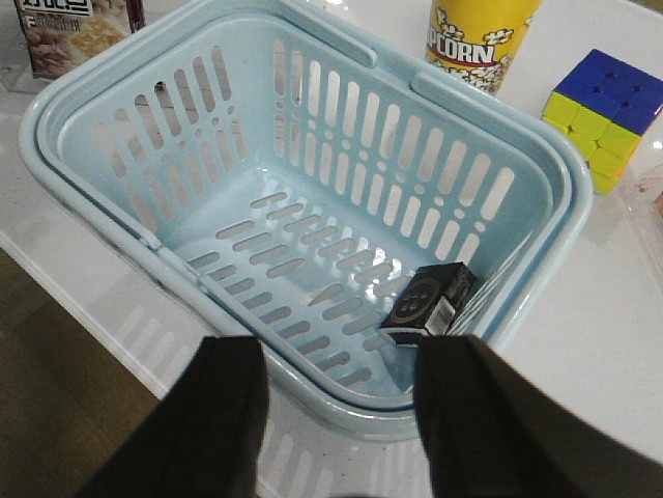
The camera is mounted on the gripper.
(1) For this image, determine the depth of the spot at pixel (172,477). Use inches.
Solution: 3 inches
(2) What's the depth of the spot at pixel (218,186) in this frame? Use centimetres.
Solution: 50 centimetres
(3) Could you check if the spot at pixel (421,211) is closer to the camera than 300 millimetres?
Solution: No
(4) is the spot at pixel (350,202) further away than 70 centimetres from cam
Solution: No
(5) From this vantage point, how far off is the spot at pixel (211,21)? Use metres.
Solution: 0.39 metres
